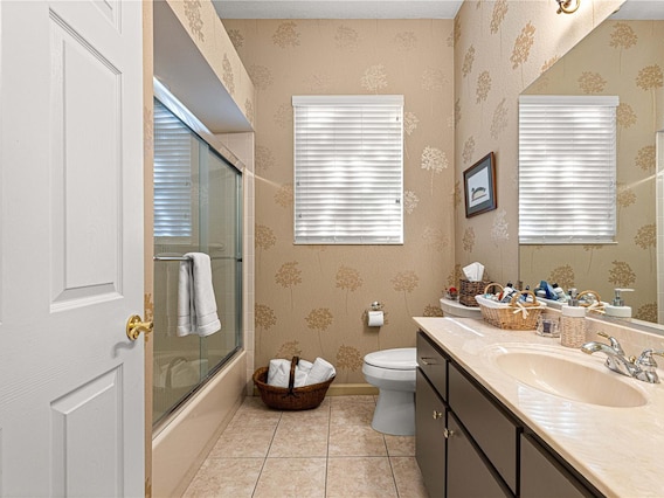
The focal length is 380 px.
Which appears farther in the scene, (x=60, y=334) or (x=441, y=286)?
(x=441, y=286)

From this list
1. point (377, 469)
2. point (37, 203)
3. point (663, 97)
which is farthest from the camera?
point (377, 469)

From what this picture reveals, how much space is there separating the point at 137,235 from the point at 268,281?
1.95 m

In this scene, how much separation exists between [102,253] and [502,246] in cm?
189

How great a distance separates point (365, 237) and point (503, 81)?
1350mm

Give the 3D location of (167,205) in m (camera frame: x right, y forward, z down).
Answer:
(-0.73, 1.70, -0.19)

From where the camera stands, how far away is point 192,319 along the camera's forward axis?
5.72ft

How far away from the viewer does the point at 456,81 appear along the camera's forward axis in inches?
111

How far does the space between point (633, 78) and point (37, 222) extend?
1.62 meters

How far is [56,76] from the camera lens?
0.70 metres

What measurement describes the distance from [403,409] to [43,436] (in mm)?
1926

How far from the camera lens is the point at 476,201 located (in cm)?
240

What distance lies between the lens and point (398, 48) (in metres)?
2.87

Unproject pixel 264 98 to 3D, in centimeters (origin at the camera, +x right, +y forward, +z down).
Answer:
(-51, 289, -114)

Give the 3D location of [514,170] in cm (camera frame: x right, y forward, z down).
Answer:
(93, 191, -40)

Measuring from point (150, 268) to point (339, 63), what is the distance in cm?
232

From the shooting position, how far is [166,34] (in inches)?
63.7

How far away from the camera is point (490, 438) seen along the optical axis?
3.09 feet

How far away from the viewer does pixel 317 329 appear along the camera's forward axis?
9.48ft

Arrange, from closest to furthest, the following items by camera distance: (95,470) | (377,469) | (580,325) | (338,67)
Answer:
(95,470), (580,325), (377,469), (338,67)

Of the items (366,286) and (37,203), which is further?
(366,286)

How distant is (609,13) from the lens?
1.28 meters

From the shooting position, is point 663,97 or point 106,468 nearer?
point 106,468
